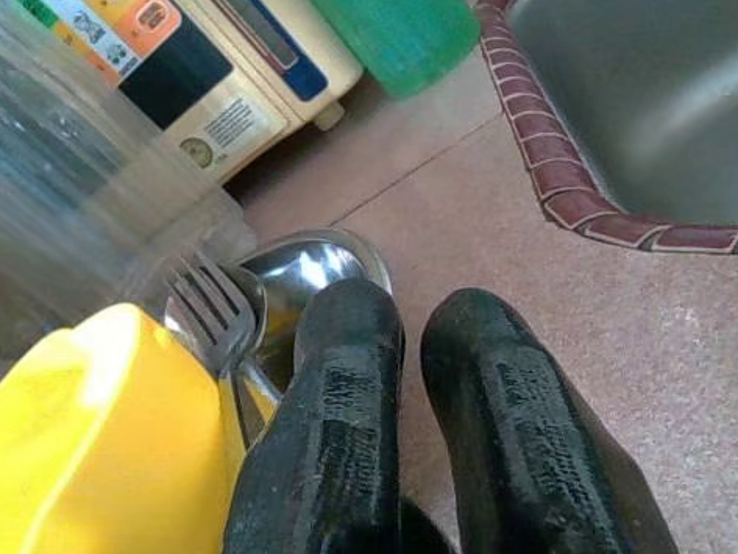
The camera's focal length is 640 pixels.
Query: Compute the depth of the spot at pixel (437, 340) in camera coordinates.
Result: 0.091 meters.
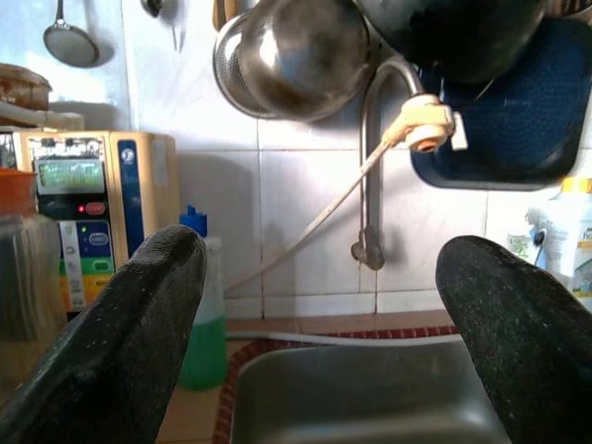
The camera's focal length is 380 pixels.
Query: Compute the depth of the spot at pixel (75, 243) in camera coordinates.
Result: 0.391 meters.
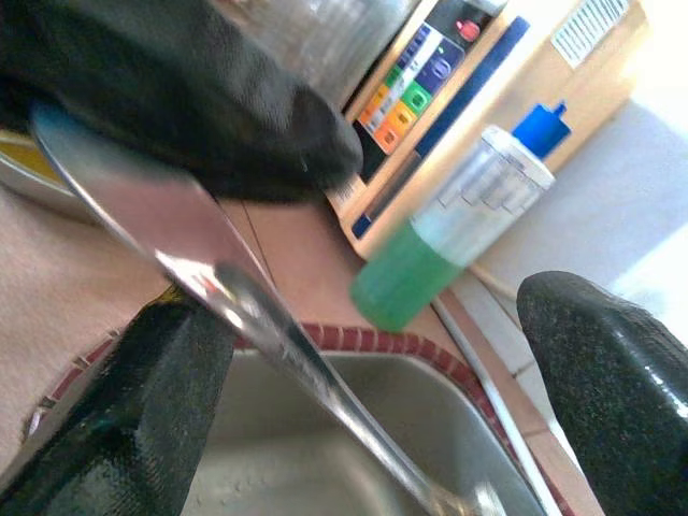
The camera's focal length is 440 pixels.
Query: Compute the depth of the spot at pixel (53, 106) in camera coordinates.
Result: 0.066 meters.
